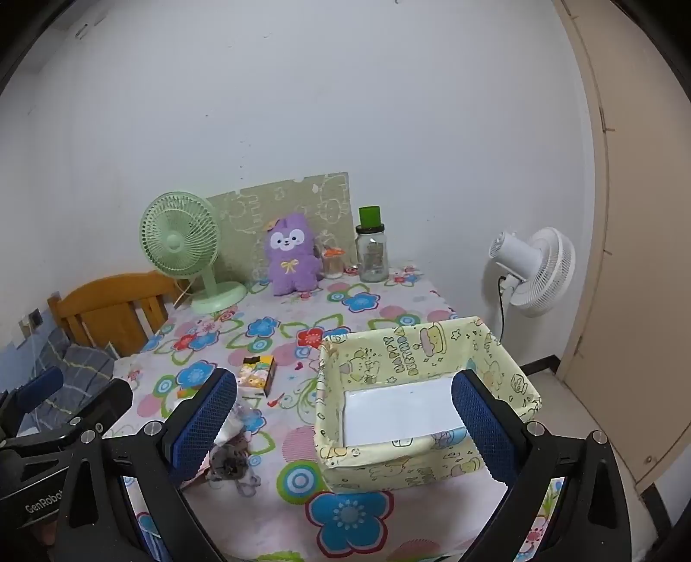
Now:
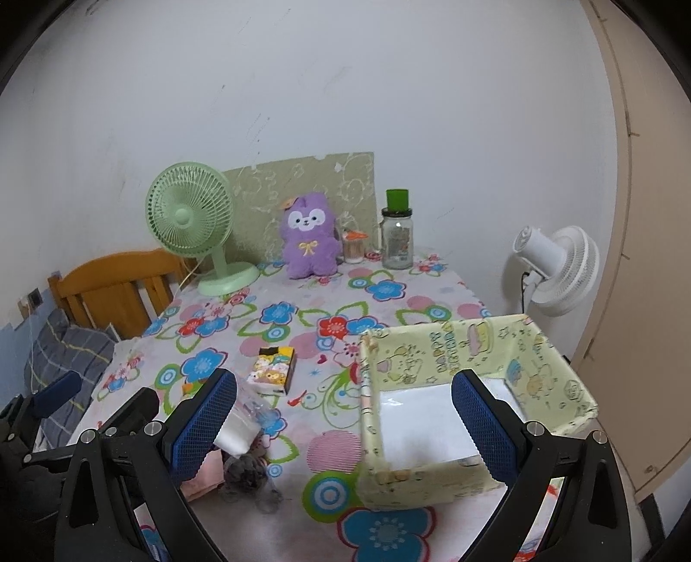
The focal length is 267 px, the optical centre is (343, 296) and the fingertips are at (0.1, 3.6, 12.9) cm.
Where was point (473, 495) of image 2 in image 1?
[427, 481]
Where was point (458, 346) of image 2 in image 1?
[412, 349]
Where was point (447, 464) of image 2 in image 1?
[381, 444]
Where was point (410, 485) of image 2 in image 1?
[350, 462]
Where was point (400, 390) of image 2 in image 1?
[364, 389]
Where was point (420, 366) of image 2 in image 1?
[378, 367]
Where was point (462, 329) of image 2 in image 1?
[414, 332]
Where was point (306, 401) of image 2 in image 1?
[283, 402]
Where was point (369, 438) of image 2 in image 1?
[318, 423]
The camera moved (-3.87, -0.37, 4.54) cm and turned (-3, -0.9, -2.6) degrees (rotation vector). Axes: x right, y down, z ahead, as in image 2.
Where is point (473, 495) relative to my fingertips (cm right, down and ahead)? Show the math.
Match in image 1: (427, 481)
Lens distortion: too large to triangulate
Estimated depth: about 16.8 cm
Right of the camera: about 11.8 cm
Down from the camera: about 17.9 cm
Offset = (right, down, depth) - fingertips = (11.8, 17.9, 16.8) - (0.1, 3.6, 12.9) = (11.7, 14.3, 3.9) cm
Between the fingers? no
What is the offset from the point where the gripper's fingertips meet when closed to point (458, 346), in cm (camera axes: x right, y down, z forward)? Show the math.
Match in image 1: (412, 349)
Lens distortion: too large to triangulate
Estimated depth: about 26.4 cm
Right of the camera: about 12.4 cm
Down from the camera: about 5.4 cm
Offset = (right, down, depth) - fingertips = (12.4, 5.4, 26.4) - (0.1, 3.6, 12.9) = (12.3, 1.8, 13.5) cm
Between the fingers? no
